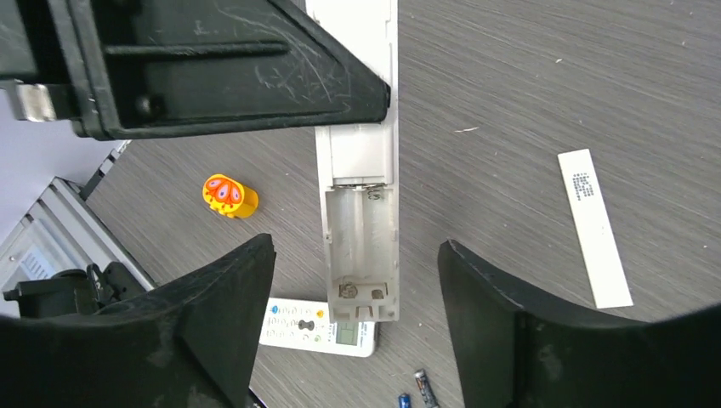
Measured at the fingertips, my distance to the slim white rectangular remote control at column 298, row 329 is 26.6 centimeters.
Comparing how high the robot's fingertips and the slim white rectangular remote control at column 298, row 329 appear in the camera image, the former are higher.
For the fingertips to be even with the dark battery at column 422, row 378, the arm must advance 1.3 centimeters.
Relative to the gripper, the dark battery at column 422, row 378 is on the right.
